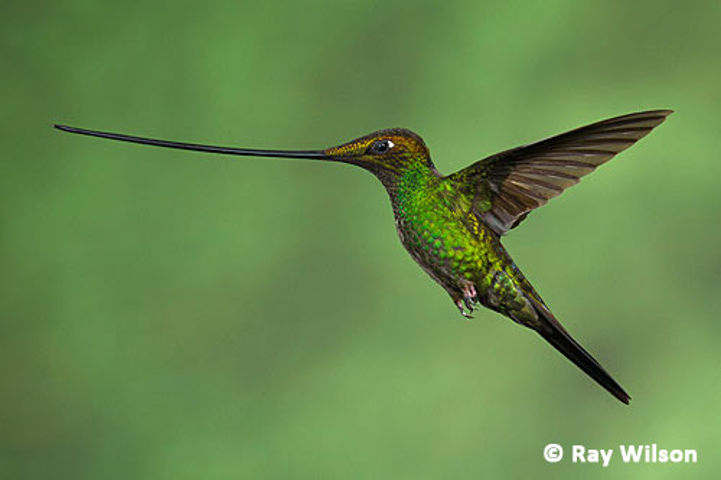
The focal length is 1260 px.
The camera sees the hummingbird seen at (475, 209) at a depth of 0.434 m.
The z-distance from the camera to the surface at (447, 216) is 0.424 m.
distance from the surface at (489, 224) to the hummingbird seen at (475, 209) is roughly 0.007 m
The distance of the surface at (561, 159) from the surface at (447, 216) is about 0.045 m.
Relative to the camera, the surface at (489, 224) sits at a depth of 0.434 m.
